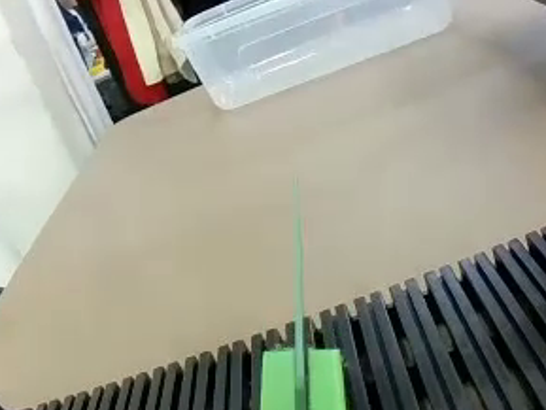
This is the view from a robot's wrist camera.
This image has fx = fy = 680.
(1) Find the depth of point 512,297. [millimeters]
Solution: 243 millimeters from the camera.
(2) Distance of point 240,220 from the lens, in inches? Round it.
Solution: I'd estimate 19 inches.
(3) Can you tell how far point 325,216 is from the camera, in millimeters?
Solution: 422 millimeters.
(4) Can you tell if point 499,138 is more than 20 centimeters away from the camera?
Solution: yes
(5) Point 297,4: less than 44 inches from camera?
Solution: yes
